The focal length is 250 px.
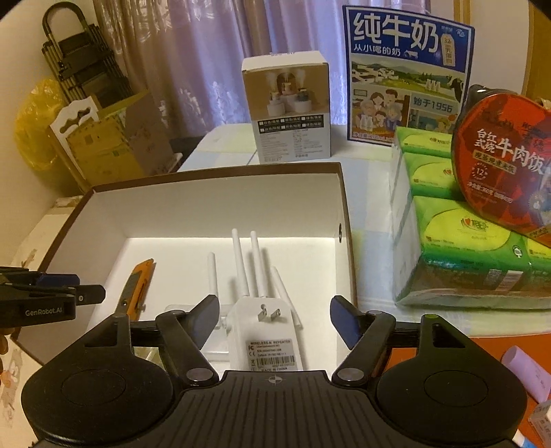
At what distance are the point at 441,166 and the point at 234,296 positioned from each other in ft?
0.982

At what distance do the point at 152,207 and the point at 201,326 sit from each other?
26.9cm

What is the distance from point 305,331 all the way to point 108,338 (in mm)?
222

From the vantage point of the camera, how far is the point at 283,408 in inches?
1.84

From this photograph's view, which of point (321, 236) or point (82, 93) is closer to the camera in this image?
point (321, 236)

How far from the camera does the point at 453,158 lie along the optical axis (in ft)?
0.638

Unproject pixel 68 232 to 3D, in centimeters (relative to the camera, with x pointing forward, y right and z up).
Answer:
(26.3, -27.6, 0.8)

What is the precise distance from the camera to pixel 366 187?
392mm

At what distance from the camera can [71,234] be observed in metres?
0.268

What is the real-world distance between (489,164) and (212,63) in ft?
4.894

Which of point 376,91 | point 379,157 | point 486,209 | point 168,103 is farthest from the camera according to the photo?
point 168,103

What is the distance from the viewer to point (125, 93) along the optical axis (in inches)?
54.04

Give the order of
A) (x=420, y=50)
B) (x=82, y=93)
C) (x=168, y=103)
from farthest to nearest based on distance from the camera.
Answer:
(x=168, y=103) → (x=82, y=93) → (x=420, y=50)

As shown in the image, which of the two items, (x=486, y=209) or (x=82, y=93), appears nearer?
(x=486, y=209)

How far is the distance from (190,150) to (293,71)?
49.02 inches

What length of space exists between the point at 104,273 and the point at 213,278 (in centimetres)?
18.9

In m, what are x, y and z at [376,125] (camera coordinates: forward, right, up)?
(0.436, 0.195, 0.217)

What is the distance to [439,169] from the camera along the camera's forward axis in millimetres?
255

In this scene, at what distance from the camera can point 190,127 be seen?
1574mm

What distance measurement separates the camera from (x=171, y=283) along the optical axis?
32.2 centimetres

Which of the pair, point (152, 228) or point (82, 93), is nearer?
point (152, 228)

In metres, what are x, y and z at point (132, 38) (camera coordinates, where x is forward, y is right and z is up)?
(1.070, -0.903, 1.260)

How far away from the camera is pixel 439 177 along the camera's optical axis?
0.808 ft
